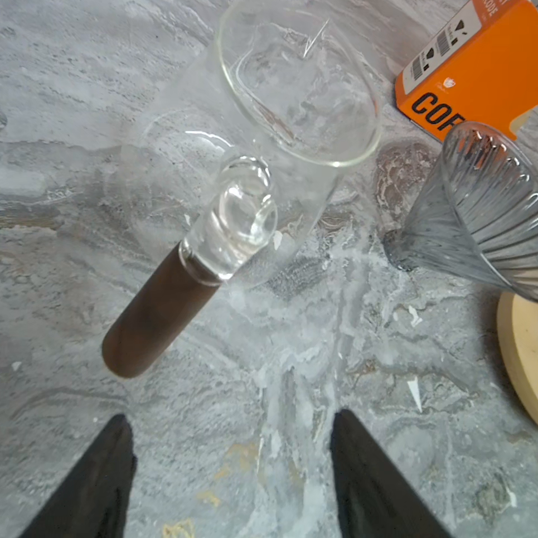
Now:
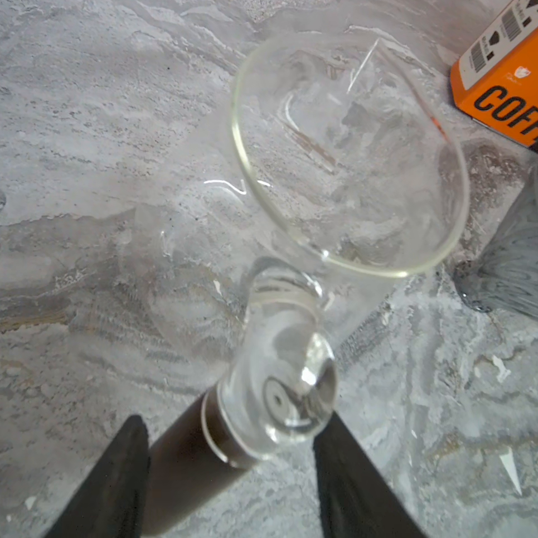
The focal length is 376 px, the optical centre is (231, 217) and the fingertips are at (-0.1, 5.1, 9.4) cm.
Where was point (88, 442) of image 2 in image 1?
[68, 325]
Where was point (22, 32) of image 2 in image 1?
out of view
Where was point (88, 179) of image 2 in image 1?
[81, 116]
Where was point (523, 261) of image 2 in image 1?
[431, 216]
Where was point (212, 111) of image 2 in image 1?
[191, 73]
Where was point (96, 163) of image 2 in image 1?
[89, 104]
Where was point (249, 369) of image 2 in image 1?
[216, 212]
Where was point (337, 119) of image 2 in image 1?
[297, 101]
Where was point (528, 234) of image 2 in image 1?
[435, 194]
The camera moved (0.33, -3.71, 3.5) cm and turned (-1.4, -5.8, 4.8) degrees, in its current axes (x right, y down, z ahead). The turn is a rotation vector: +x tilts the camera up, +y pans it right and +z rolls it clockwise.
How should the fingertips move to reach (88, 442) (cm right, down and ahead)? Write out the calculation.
In image 1: (68, 325)
Lens distortion: small
With the camera's turn undone = (68, 325) rotated by (1.4, 5.8, -4.8) degrees = (121, 323)
Shift in y = 323 - 442 = -119 px
Pixels from centre = 323 - 217 = 106 px
Depth = (focal length * move down - pixels from centre * move ahead) / shift = (376 * (-3.71) - 106 * 3.5) / (-119) = (-1394.96 - 371) / (-119) = -1765.96 / (-119) = 14.8 cm
Right of the camera ~ -5.6 cm
Down from the camera ~ 8.3 cm
From the fingertips = (right, down, depth) - fingertips = (-5.6, 8.3, 14.8) - (-0.1, 5.1, 9.4) = (-5.5, 3.2, 5.4) cm
Would the fingertips close on that exact spot? no
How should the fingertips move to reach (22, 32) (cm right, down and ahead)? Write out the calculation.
In image 1: out of view, so can't triangulate
Depth by eye ~ 21.8 cm
Right of the camera ~ -12.1 cm
Down from the camera ~ -10.1 cm
From the fingertips = (right, down, depth) - fingertips = (-12.1, -10.1, 21.8) - (-0.1, 5.1, 9.4) = (-12.0, -15.2, 12.4) cm
Would the fingertips close on that exact spot? no
